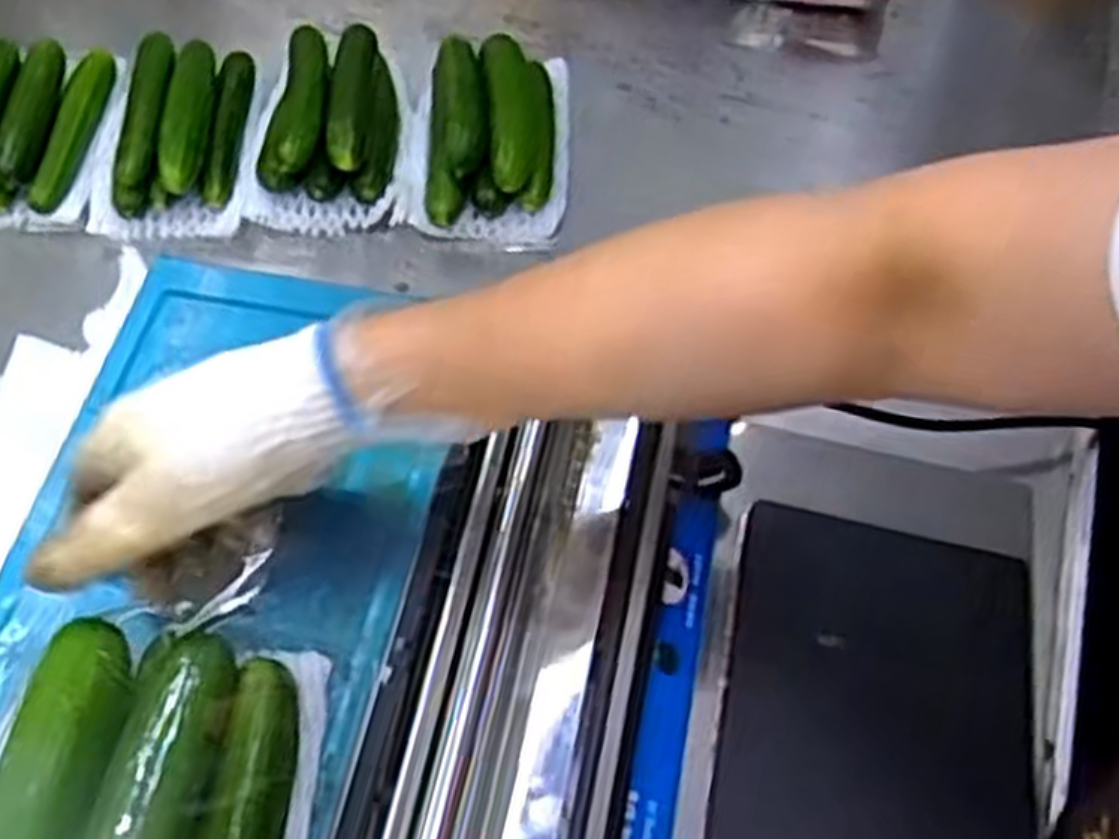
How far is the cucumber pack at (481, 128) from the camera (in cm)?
80.8
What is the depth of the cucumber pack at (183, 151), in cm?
83.1
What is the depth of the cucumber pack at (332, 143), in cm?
82.0
